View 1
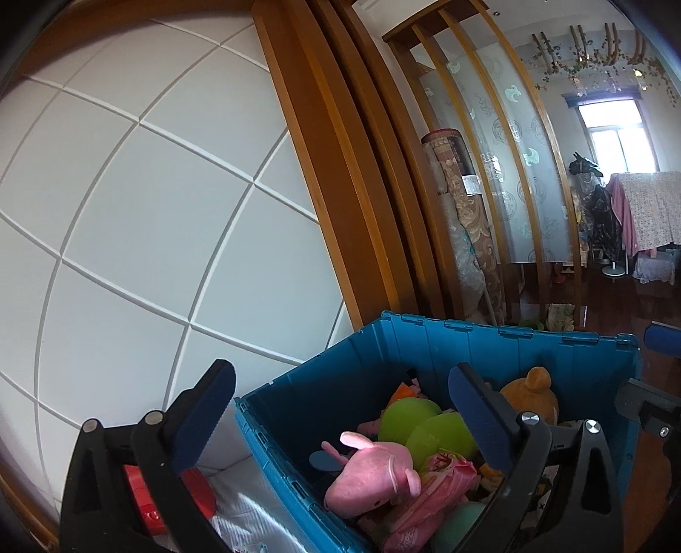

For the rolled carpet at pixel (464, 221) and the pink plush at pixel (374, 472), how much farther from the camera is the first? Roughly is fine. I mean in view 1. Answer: 82 cm
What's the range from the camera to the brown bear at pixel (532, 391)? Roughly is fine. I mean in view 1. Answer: 27 cm
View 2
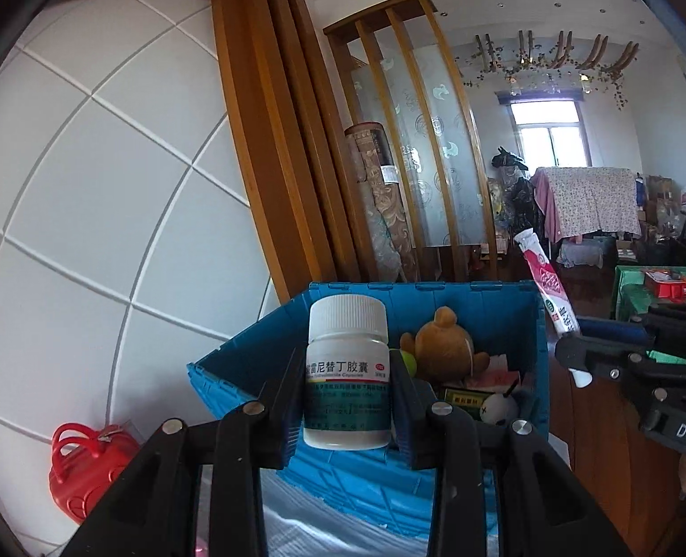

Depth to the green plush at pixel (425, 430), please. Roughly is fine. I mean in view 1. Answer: 33 cm
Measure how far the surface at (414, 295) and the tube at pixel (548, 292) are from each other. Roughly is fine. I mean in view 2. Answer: 46 cm
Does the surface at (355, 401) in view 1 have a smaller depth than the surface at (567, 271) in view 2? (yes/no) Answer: yes
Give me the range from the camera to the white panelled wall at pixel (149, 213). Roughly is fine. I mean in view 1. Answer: 51 cm
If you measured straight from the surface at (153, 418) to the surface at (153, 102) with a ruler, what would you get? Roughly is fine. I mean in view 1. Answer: 86 cm
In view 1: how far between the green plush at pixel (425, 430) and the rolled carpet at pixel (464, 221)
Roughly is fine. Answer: 96 cm
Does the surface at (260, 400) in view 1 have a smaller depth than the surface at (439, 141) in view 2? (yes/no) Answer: yes
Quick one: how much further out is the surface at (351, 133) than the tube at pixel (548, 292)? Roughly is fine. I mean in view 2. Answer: 109 cm
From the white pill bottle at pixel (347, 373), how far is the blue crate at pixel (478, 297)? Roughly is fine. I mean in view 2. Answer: 47 cm
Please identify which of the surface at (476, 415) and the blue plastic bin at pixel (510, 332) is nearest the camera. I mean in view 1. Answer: the surface at (476, 415)
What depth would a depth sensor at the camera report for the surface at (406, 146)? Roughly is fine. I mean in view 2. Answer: 139 cm
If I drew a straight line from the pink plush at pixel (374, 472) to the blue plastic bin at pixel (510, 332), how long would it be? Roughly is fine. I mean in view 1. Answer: 31 cm
